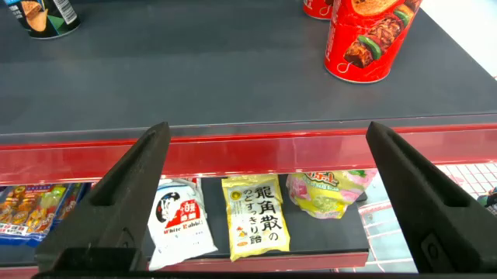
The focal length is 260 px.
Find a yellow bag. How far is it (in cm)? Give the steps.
Location: (259, 235)
Edge pixels: (227, 219), (282, 213)
Size in the image = sqrt((282 - 227)**2 + (219 - 213)**2) = 55 px
Physical size ~ 11.7 cm
Distance from the camera = focal length * physical size / size in the image = 260 * 11.7 / 55 = 55.3 cm
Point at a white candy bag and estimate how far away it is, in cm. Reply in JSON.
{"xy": [178, 228], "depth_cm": 50.5}
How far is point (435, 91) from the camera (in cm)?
23.0
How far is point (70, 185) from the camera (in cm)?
59.7
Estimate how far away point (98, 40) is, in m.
0.319
